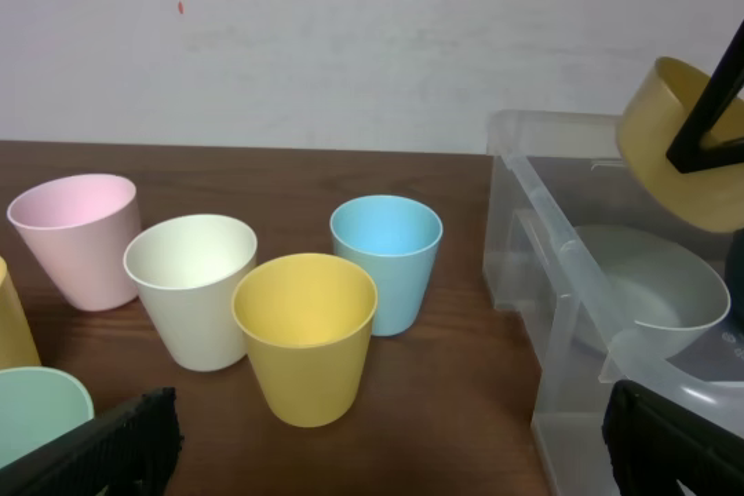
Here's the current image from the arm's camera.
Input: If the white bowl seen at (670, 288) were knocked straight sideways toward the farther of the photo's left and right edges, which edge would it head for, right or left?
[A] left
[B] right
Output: [A]
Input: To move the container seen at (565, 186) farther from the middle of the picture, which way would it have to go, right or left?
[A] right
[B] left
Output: [A]
